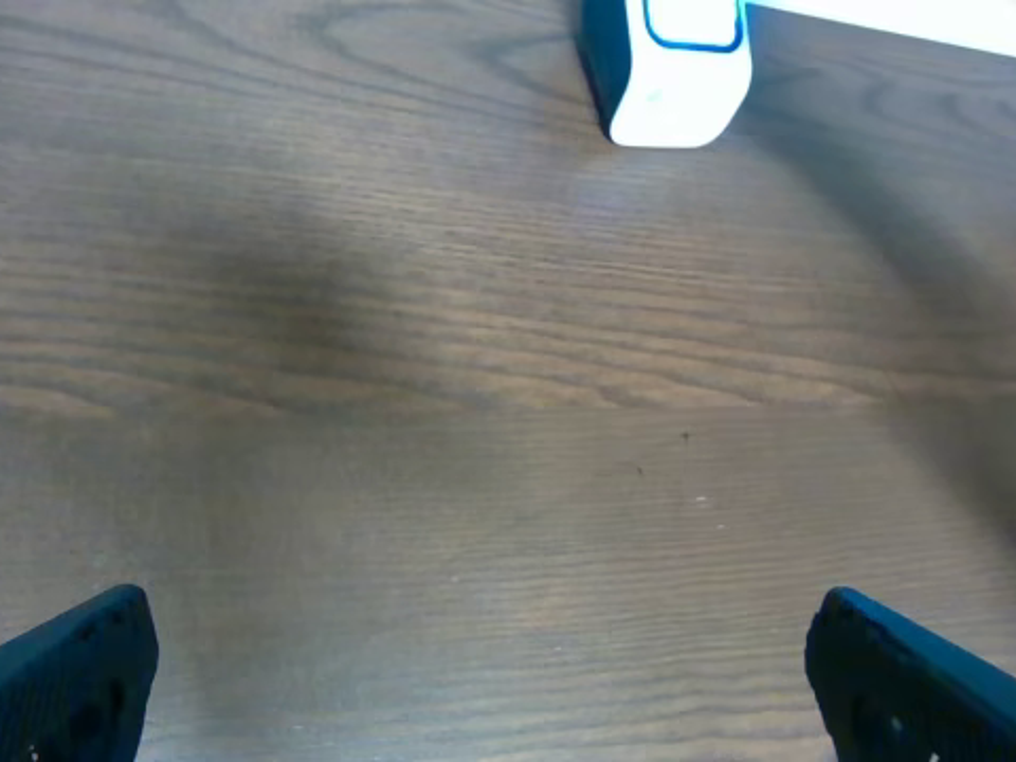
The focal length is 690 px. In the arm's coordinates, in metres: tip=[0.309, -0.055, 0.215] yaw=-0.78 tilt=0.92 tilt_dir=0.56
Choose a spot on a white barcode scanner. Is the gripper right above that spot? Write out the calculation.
White barcode scanner: at (661, 45)
Spot straight below the gripper: (321, 671)
Offset right in the picture ≈ 0.152 m
Offset up in the picture ≈ 0.342 m
Picture right, in the arm's axes = (cos(yaw), sin(yaw)) = (cos(-0.78), sin(-0.78)) = (0.711, -0.703)
Picture up, in the arm's axes = (-sin(yaw), cos(yaw)) = (0.703, 0.711)
Move = offset right × picture right + offset up × picture up = 0.152 × (0.711, -0.703) + 0.342 × (0.703, 0.711) = (0.348, 0.136) m
Target = tip + move = (0.309, -0.055) + (0.348, 0.136) = (0.657, 0.081) m
Distance to move = √(0.348² + 0.136²) = 0.374 m
Lined up (within 0.02 m)? 0.374 ≥ 0.02, so no
